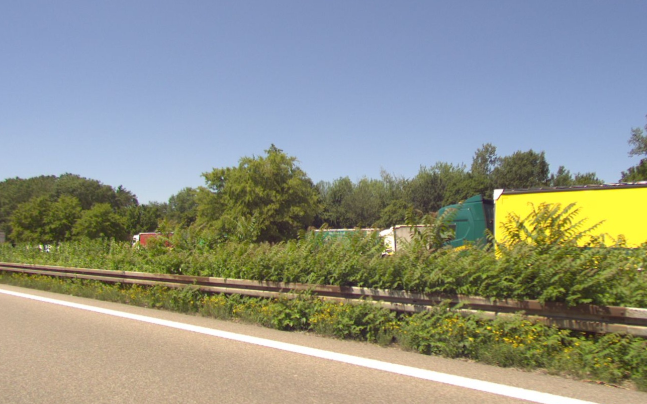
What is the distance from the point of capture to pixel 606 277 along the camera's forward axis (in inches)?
222

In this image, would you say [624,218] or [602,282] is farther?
[624,218]

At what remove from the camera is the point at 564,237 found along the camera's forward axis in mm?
6824

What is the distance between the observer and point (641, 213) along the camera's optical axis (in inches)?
629

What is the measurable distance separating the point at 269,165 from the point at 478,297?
41485 mm

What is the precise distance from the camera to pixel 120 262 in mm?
14423

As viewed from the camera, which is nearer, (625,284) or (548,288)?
(625,284)

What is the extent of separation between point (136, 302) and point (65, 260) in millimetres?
6296

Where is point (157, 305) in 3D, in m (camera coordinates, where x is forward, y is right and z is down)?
(11.30, -3.73, 2.28)

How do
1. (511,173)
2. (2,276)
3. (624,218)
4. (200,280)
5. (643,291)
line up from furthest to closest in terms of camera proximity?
(511,173) → (2,276) → (624,218) → (200,280) → (643,291)

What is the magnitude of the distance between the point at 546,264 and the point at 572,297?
1.77ft

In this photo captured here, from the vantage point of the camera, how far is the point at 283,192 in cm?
4599

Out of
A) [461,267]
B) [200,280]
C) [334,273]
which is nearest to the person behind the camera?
[461,267]

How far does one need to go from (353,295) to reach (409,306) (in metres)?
1.13

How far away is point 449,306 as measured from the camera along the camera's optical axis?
6745 millimetres

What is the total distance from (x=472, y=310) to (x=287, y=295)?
144 inches

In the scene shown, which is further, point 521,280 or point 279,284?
point 279,284

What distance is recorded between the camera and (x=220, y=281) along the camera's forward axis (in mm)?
10441

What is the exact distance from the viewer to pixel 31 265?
18537mm

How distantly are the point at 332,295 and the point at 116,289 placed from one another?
310 inches

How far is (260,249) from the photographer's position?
11.4m

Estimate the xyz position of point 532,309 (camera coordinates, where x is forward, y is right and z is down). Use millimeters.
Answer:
(6118, 2621, 1311)

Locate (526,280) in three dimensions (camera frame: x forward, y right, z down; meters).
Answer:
(6.29, 2.60, 0.97)
